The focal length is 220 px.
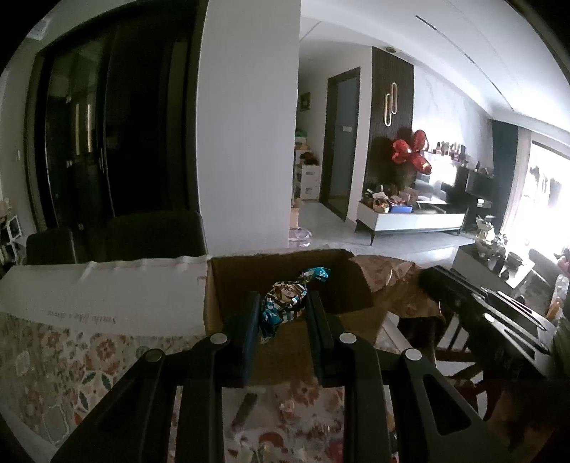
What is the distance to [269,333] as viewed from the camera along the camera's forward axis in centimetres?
12.1

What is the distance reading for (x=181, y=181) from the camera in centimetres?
127.0

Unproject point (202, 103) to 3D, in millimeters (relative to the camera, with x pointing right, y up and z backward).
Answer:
(-458, 789, -1004)

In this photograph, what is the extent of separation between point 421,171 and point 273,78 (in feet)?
6.370

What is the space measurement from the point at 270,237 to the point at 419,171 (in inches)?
76.68

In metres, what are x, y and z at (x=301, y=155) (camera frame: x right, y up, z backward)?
(0.337, 1.528, -3.622)

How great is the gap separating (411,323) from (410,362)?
503mm

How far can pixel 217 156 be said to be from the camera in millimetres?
1182

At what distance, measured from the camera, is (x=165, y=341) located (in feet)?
1.117

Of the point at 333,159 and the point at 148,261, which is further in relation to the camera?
the point at 333,159

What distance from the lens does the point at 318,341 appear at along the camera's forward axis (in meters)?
0.087

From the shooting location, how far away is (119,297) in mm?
418

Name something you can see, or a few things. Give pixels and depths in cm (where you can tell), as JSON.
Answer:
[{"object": "small dark packet", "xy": [244, 410], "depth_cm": 23.6}, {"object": "patterned floral cloth", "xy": [53, 360]}, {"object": "open cardboard box", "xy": [228, 285], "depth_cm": 35.0}]

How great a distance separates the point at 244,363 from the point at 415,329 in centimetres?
52.0

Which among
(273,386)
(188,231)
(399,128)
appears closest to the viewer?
(273,386)

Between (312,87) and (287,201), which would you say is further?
(312,87)

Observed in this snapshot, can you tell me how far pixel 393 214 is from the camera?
2.139 m

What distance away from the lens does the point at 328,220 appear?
2886mm
